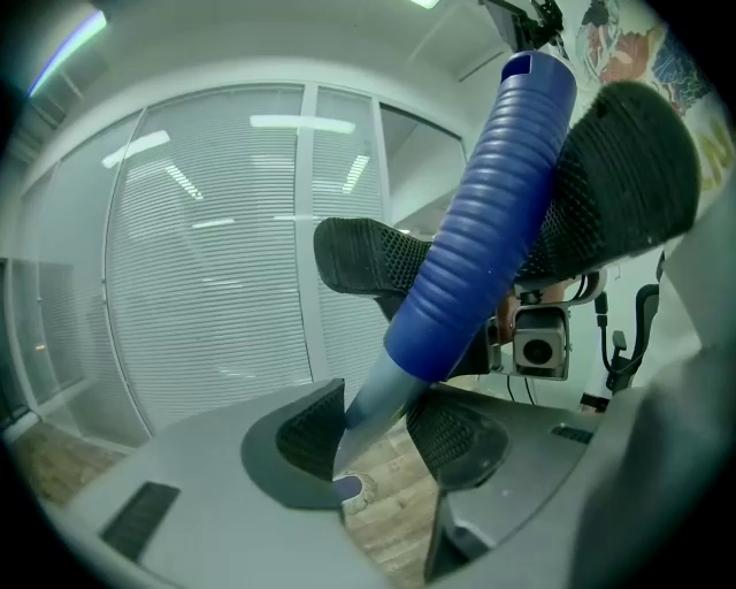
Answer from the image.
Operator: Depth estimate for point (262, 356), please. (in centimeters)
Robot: Somewhere near 75.5 cm.
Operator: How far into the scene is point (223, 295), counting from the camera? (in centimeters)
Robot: Looks like 67.6 cm.
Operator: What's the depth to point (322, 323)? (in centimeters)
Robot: About 87.0 cm from the camera.
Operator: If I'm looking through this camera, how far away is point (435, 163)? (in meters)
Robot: That's 2.172 m.
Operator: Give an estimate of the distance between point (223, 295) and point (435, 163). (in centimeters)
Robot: It comes to 297.7 cm.
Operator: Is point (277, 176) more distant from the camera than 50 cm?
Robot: yes
